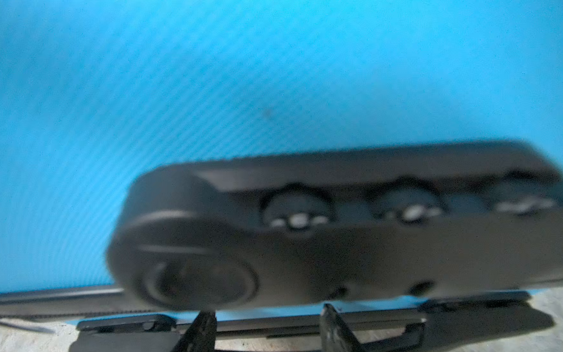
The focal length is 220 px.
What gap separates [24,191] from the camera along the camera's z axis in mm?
48

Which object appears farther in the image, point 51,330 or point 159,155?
point 51,330

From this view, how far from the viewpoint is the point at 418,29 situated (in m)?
0.046

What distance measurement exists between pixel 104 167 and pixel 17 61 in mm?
22

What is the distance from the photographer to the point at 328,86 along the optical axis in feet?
0.160

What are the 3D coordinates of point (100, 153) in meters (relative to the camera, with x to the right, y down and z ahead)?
(-0.041, -0.005, 0.046)

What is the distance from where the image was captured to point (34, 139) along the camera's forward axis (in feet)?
0.140

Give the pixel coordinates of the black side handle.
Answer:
(126, 350)

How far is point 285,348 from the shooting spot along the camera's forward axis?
0.148 m

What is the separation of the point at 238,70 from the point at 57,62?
3.4 cm

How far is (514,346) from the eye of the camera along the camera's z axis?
6.01 inches

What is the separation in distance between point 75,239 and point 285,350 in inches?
5.81

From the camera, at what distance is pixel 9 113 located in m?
0.040

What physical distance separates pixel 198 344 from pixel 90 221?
4.9cm

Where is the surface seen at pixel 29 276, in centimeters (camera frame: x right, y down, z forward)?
(-9.3, 3.4, 6.9)

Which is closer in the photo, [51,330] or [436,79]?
[436,79]

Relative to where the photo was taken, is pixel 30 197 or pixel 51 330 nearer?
pixel 30 197

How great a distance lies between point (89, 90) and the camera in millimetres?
41
